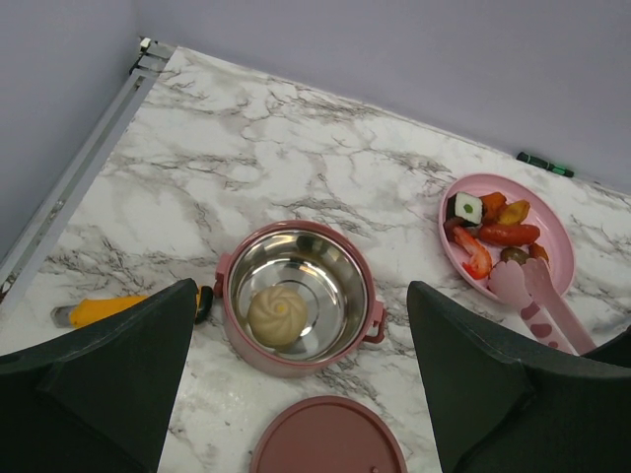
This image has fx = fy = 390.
Question: Were the wrist camera rolled upside down about its lens axis, would the food located at x=277, y=314 show up to the right or left of the yellow utility knife located at x=91, y=310?
Answer: left

Question: From which side should air be blown at the yellow utility knife located at x=91, y=310 to move it away from the photo's middle, right or left?
Answer: right

